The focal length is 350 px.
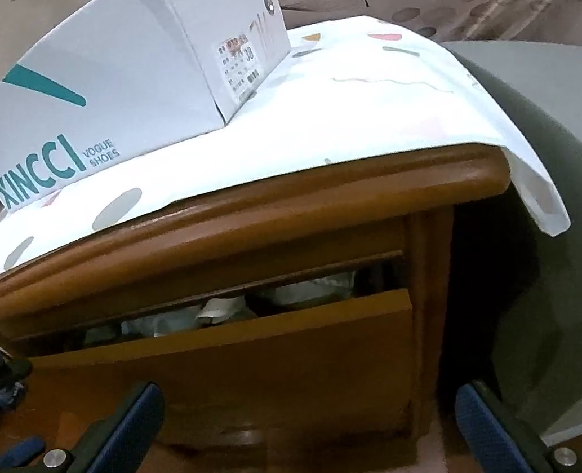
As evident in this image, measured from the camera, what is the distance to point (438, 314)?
0.771 ft

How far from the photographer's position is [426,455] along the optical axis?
423 millimetres

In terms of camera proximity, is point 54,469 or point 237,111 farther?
point 237,111

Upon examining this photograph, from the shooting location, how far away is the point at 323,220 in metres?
0.14

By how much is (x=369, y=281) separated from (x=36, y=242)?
25.9 cm

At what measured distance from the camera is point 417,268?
8.08 inches

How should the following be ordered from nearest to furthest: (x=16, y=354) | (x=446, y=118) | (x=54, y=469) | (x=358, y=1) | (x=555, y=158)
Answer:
1. (x=54, y=469)
2. (x=446, y=118)
3. (x=555, y=158)
4. (x=16, y=354)
5. (x=358, y=1)

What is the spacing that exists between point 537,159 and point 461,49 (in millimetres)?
290

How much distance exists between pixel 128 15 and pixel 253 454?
1.983ft

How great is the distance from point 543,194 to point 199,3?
0.704ft

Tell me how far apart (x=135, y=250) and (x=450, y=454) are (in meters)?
0.52

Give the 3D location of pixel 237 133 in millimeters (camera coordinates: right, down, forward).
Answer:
(-29, -56, 182)

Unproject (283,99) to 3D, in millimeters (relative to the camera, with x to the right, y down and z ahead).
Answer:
(-5, -86, 206)

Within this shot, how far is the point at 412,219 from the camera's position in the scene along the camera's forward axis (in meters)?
0.18

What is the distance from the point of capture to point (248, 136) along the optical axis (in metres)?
0.17

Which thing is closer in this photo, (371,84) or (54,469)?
(54,469)

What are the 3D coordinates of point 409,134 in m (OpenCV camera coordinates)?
(0.046, -0.042, 0.129)

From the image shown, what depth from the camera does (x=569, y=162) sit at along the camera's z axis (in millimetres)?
168

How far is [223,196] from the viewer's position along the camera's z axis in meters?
0.14

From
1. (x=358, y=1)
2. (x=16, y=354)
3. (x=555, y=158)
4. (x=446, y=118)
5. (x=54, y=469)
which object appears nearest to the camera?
(x=54, y=469)

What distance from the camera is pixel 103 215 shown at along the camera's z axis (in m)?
0.17

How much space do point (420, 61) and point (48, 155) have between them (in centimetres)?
29.2

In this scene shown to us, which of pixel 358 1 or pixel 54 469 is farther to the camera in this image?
pixel 358 1
